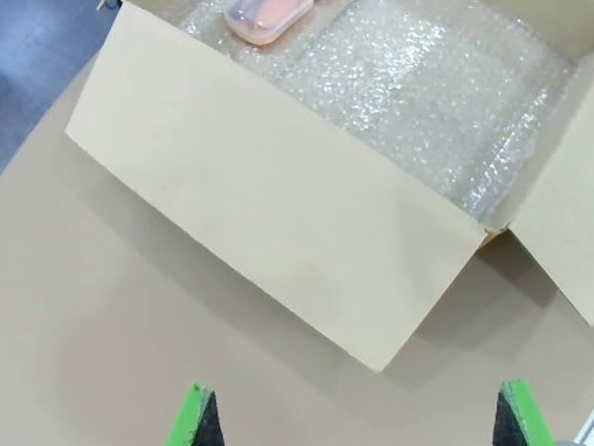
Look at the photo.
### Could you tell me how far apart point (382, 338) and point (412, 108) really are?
~20.9 cm

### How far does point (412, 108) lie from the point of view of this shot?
~42.7 cm

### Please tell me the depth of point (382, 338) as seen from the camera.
~33.8 cm

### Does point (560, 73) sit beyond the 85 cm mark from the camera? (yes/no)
No

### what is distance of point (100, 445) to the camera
~38.5 cm

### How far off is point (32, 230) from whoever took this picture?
~44.0 cm

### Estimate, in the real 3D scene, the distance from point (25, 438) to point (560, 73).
~62.8 cm

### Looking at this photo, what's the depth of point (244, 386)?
~39.1 cm

